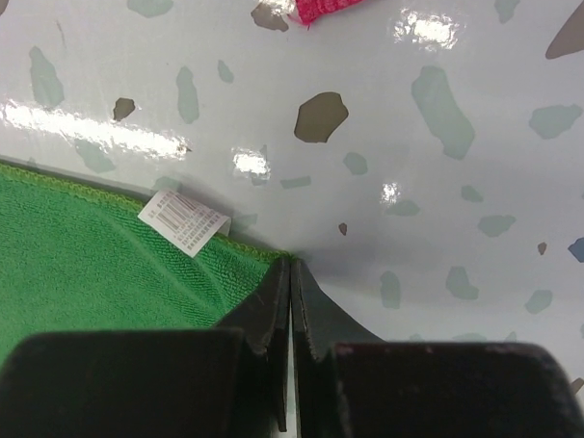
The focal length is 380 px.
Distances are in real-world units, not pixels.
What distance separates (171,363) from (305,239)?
115mm

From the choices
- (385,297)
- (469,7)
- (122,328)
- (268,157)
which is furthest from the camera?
(122,328)

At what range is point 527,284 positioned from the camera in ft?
0.474

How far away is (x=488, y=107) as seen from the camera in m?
0.116

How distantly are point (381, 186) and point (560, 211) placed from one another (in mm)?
63

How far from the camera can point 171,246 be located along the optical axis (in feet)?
0.497

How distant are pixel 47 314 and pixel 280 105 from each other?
0.486 feet

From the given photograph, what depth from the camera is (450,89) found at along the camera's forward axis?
0.115m

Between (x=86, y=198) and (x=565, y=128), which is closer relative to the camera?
(x=565, y=128)

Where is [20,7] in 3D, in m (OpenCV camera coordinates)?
(-0.084, -0.066, 0.118)

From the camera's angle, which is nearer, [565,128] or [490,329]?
[565,128]

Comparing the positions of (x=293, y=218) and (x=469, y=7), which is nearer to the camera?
(x=469, y=7)

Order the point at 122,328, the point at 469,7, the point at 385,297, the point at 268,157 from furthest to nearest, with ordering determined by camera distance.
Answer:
the point at 122,328, the point at 385,297, the point at 268,157, the point at 469,7

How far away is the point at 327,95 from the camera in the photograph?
0.120 m

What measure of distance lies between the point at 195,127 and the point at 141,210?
39 mm

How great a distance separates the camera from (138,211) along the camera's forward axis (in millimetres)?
144

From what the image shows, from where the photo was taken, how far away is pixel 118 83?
4.93 inches

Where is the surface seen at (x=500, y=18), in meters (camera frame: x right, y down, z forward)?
(0.058, -0.056, 0.105)

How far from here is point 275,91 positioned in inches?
4.77

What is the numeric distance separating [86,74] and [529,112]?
142 millimetres

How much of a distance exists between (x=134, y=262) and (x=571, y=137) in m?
0.165

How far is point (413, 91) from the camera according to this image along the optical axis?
117mm

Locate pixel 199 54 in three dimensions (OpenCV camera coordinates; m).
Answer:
(-0.029, -0.051, 0.118)
